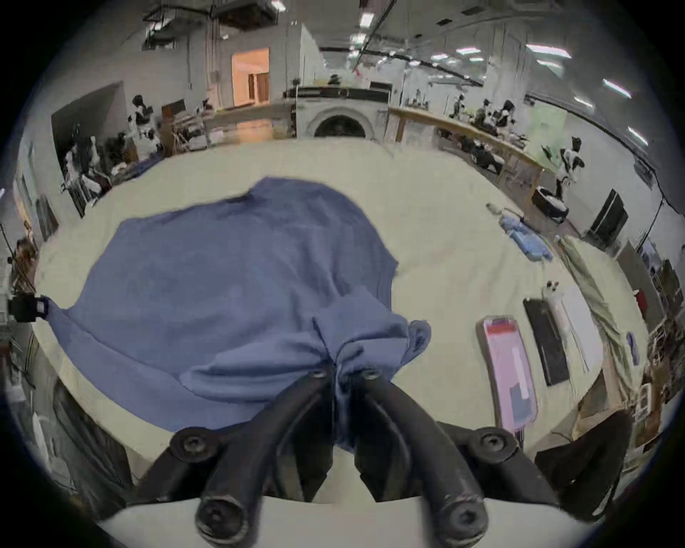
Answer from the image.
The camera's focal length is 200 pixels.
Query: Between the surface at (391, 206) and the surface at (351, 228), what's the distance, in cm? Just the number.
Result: 13.6
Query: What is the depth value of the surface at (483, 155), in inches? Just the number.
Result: 109.2
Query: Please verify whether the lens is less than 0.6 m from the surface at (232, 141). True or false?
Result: False
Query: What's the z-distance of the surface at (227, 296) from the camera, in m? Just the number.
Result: 0.237
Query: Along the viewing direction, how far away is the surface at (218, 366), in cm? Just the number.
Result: 14.5
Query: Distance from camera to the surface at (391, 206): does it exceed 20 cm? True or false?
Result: True
